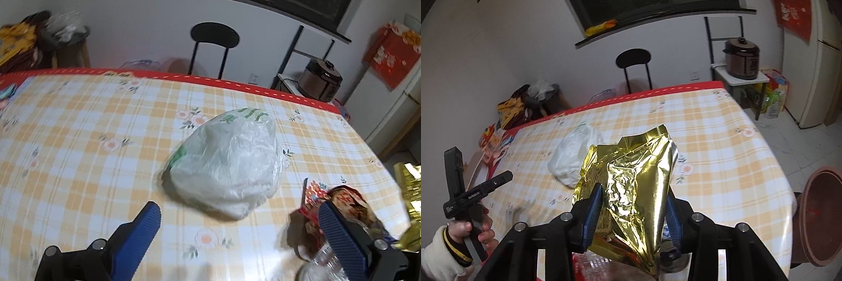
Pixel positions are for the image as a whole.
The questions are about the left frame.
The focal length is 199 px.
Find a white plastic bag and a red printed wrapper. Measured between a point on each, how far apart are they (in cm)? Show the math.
White plastic bag: pixel (223, 165), depth ~ 24.1 cm
Red printed wrapper: pixel (350, 199), depth ~ 27.6 cm
Gap across the image ~ 20.7 cm
Depth gap = 27.6 - 24.1 = 3.5 cm
Distance = sqrt(gap across the image**2 + depth gap**2) = sqrt(20.7**2 + 3.5**2) = 21.0 cm
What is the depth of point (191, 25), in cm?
100.5
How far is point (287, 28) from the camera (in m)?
1.17
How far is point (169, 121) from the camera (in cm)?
36.3
